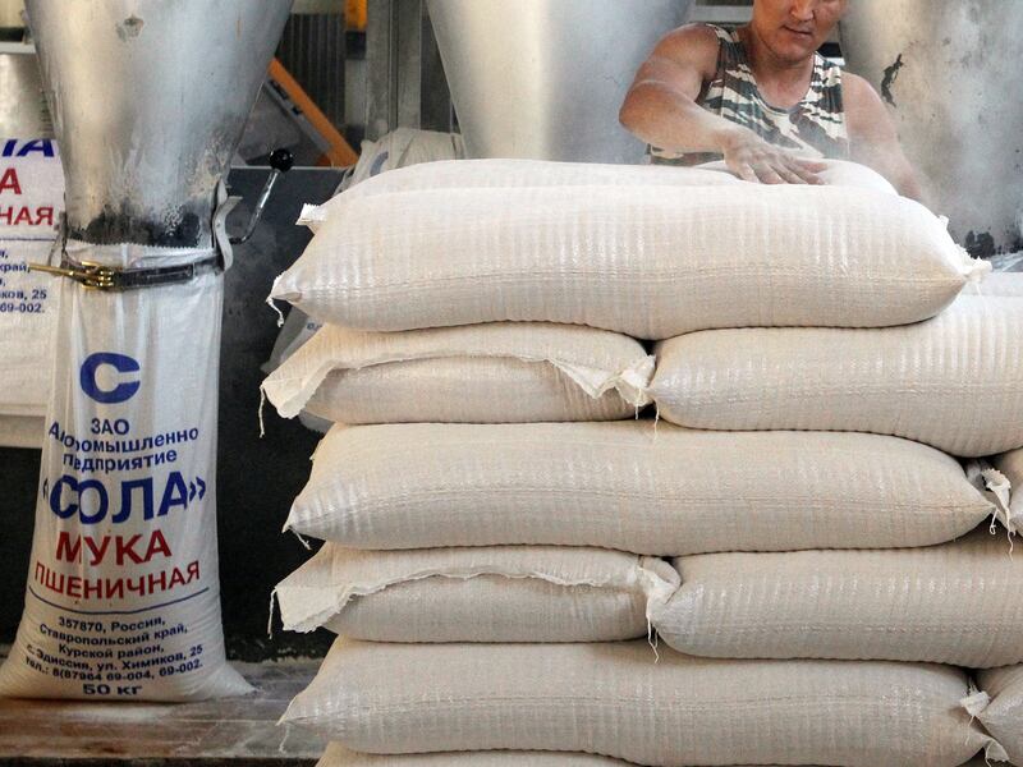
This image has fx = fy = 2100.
What depth would a depth sensor at the camera report for the camouflage tank top at (766, 118), in feet? A rough figure will do.
12 feet
the depth at the metal clamp at (125, 276), in feet? A rough figure will do.
13 feet
Out of the spot at (3, 272) and the spot at (616, 505), which one is the farther away?
the spot at (3, 272)
Depth of the white woven sack at (629, 257) from the viewer, in feet? A rough figure will do.
9 feet
What's the camera's distance to the spot at (709, 100), in feet? A rough figure will do.
12 feet
Find the depth of the spot at (178, 68). Report lengths in feet. A rough figure will do.
13 feet
Using depth, how far is the camouflage tank top at (766, 118) from the metal clamp at (125, 276), in feet? A rough figure will do.
4 feet
Next, the distance between the white woven sack at (629, 257) and the spot at (3, 272). Report lengths in feet. A rough figure will do.
6 feet
